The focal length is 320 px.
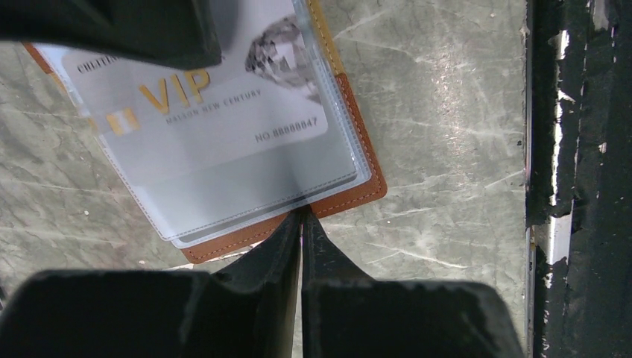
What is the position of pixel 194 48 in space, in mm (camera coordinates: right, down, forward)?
(-34, -37, 90)

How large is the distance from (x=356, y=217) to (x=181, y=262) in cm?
9.5

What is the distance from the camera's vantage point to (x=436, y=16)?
116 mm

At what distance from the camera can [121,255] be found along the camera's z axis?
167 millimetres

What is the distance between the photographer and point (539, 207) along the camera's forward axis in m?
0.15

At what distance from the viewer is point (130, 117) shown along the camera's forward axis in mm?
122

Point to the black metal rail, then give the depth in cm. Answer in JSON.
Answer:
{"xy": [581, 179], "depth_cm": 14.3}

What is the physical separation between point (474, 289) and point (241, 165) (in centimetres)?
10.9

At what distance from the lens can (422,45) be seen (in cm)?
12.1

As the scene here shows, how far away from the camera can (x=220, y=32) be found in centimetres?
10.9

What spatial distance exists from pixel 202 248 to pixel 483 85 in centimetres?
14.4

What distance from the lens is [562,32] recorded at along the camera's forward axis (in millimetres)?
117

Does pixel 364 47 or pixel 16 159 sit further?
pixel 16 159

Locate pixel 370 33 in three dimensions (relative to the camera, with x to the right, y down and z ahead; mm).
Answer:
(21, -55, 119)

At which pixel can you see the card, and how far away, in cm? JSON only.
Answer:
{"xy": [209, 104], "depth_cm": 12.0}

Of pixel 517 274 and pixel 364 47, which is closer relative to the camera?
pixel 364 47

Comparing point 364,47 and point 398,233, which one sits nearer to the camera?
point 364,47

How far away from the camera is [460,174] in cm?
14.4

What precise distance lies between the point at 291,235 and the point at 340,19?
3.14 inches
